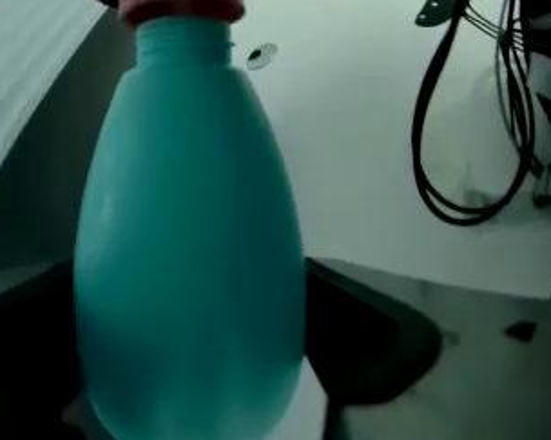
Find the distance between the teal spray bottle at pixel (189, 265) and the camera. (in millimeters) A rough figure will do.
63 mm
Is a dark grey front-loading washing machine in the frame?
no
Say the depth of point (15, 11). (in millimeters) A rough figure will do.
153 mm
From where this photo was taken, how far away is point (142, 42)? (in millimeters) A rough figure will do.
55 mm
